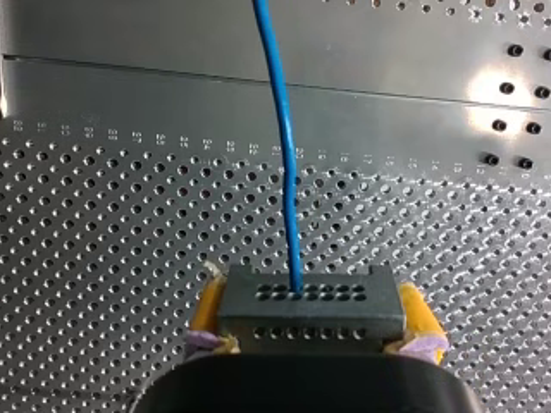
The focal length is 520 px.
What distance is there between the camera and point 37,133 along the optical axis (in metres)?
0.46

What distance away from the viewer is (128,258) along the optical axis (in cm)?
48.8

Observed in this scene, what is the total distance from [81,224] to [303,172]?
0.673 feet

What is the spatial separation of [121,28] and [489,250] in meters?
0.37

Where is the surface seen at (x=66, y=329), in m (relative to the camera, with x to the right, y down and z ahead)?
(-0.200, 0.119, 0.510)

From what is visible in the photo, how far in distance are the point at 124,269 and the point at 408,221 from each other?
10.44 inches

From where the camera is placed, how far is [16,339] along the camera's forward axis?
1.690 feet

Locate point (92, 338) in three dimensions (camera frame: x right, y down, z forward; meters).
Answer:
(-0.177, 0.128, 0.511)

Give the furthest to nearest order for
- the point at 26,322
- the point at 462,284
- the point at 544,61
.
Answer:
1. the point at 26,322
2. the point at 462,284
3. the point at 544,61

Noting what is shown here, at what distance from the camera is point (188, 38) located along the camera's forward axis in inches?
16.88

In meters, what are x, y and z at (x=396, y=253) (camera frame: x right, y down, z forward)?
(0.113, 0.044, 0.475)

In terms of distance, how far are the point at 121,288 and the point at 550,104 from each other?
0.41 metres

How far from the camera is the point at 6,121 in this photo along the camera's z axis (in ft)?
1.49

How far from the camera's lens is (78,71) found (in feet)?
1.45

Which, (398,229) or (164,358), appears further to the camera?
(164,358)

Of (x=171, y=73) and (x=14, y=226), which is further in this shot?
(x=14, y=226)

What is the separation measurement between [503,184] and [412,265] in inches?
4.26

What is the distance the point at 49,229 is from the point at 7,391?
0.18 meters

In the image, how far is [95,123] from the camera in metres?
0.45

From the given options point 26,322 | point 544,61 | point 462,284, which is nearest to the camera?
point 544,61

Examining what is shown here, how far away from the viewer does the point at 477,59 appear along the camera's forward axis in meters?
0.42

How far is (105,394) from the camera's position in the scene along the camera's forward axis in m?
0.53

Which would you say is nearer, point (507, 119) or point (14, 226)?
point (507, 119)
